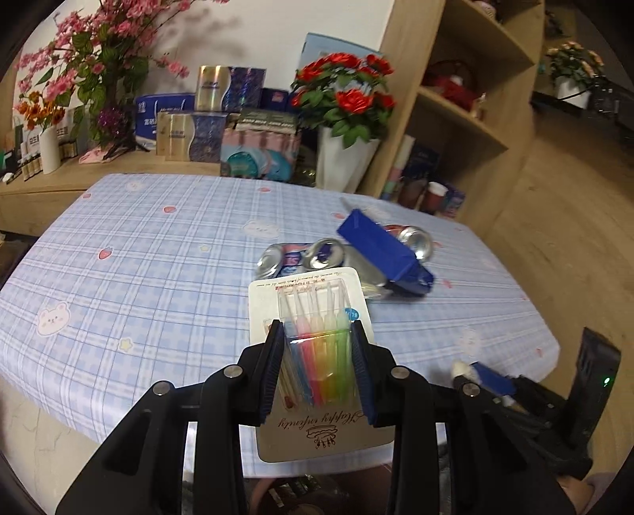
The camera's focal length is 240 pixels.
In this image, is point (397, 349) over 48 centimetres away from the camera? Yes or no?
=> No.
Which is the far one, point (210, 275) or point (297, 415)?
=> Point (210, 275).
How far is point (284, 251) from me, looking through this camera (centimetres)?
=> 32.3 centimetres.
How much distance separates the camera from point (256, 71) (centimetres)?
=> 55.0 centimetres.
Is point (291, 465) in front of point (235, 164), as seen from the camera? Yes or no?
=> Yes.
